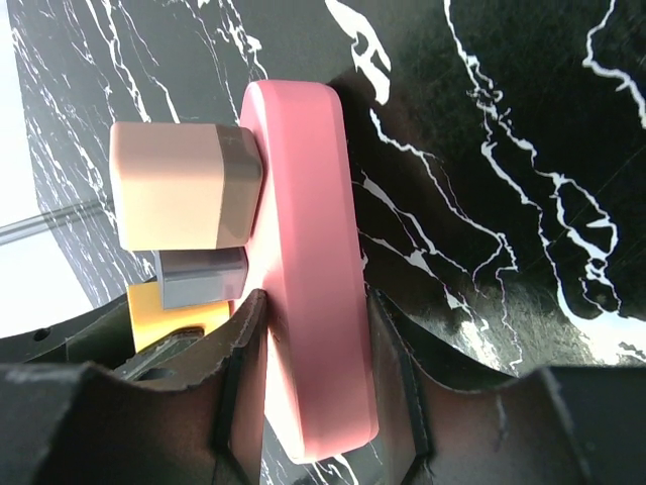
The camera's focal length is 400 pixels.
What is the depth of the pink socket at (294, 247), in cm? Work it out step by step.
Real size ~ 12.5 cm
Opposite edges: (276, 81), (319, 459)
Size in pixels = sqrt((319 - 276)**2 + (459 - 81)**2) = 380 px
Distance from the camera = focal length * real size / size in pixels = 400 * 12.5 / 380 = 13.2 cm
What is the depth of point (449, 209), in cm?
13.7
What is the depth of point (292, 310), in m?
0.125
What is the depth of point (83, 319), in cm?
20.1
